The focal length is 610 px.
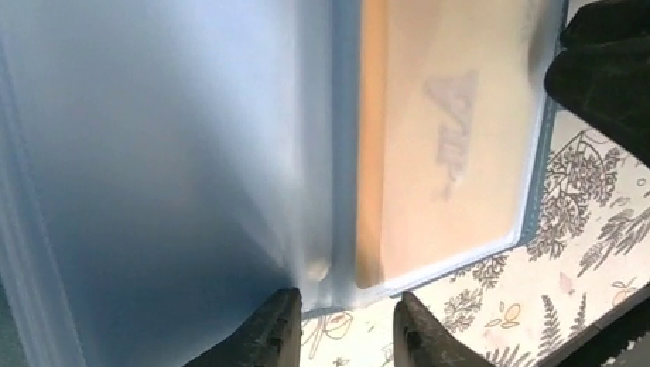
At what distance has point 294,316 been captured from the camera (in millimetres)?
127

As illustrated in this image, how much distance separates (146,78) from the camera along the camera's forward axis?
109 millimetres

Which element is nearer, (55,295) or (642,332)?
(55,295)

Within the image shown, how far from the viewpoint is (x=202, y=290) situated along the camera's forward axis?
0.429ft

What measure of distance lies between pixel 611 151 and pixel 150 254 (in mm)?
160

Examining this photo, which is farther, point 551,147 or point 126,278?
point 551,147

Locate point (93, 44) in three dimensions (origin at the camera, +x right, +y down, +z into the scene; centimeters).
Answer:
(-3.8, -2.3, 10.3)

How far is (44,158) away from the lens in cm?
10.5

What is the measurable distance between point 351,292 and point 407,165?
1.40 inches

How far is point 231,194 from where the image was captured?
12.7 centimetres

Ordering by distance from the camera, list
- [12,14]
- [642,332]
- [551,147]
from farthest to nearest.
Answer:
[642,332] > [551,147] > [12,14]

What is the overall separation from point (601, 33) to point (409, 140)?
0.059 m

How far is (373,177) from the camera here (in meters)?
0.142

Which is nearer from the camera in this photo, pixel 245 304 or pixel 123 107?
pixel 123 107

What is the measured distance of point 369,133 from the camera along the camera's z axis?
0.449 ft

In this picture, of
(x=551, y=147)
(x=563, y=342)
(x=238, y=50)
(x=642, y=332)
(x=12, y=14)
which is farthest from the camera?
(x=642, y=332)

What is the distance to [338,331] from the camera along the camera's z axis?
16.7 cm

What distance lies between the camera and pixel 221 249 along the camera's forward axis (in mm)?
130

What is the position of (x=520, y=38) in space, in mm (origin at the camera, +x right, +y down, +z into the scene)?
(48, -36, 151)

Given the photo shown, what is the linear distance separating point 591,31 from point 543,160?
0.128ft

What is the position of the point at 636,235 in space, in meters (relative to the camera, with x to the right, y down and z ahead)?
(0.126, 0.021, 0.239)

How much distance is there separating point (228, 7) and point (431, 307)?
0.113 m

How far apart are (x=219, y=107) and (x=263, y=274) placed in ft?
0.135
